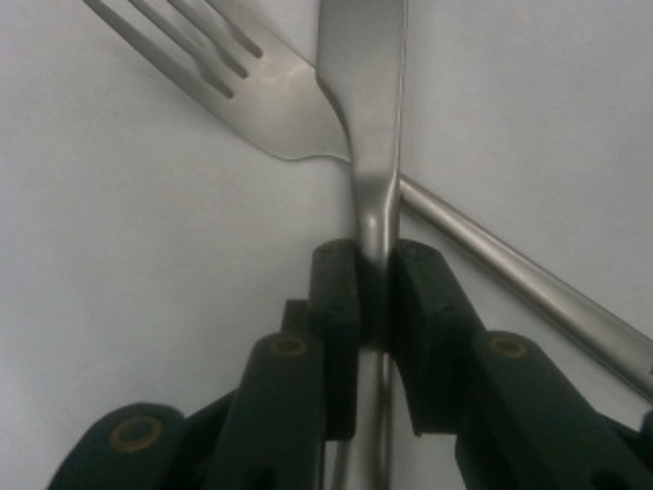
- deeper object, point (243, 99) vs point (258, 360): Point (243, 99)
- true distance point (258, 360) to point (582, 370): 9 cm
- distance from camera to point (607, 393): 11 cm
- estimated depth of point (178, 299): 11 cm
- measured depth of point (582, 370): 11 cm
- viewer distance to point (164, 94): 11 cm
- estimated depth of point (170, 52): 11 cm
